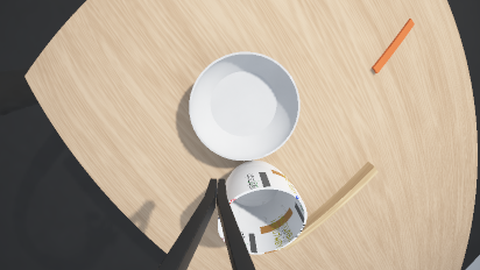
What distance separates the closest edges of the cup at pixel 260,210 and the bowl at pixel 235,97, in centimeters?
around 0.8 centimeters
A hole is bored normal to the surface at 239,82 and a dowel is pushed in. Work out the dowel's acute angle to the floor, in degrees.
around 90°
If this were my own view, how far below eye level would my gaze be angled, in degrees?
around 71°
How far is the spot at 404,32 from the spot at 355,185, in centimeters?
around 23.3 centimeters
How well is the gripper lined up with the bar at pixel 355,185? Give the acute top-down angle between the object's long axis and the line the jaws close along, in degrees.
around 47°
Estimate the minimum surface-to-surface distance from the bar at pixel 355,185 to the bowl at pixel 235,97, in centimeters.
around 13.7 centimeters
